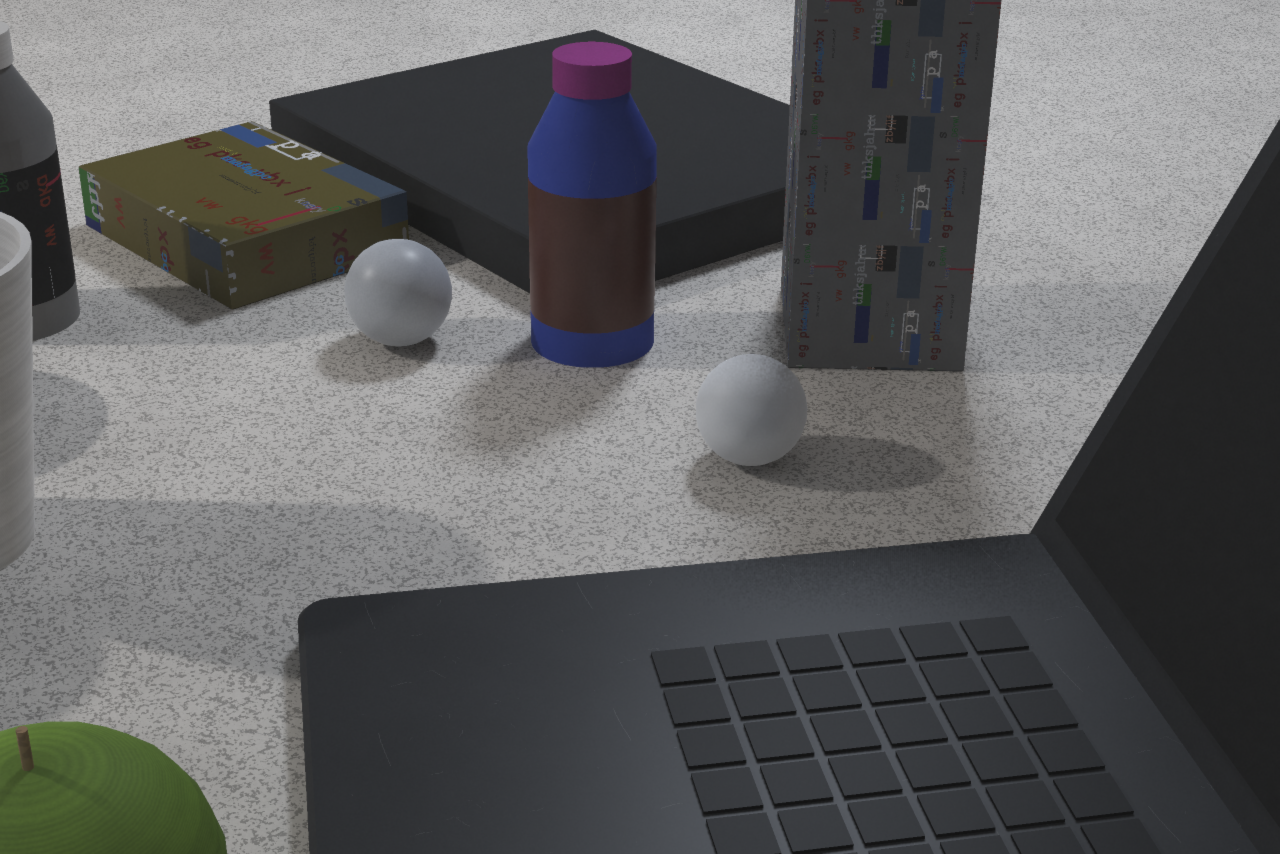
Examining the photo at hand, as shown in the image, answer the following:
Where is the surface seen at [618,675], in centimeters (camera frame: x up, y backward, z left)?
(-7.2, -54.9, 0.6)

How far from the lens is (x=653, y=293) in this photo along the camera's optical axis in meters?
0.76

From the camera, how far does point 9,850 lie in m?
0.40

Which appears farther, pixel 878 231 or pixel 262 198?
pixel 262 198

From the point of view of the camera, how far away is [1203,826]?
49.3cm

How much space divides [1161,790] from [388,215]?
1.485ft

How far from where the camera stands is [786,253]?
77.8 cm

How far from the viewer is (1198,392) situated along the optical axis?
563 mm

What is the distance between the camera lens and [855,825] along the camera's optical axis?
19.37 inches

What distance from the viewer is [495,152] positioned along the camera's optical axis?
2.914ft

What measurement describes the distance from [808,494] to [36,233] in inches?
12.78

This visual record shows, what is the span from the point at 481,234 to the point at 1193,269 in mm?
343

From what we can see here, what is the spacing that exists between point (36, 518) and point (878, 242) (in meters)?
0.32

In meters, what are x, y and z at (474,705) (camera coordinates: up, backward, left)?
(-0.079, -0.536, 0.047)

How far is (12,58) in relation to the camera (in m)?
0.73

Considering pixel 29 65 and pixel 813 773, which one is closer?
pixel 813 773

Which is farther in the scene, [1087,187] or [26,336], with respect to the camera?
[1087,187]
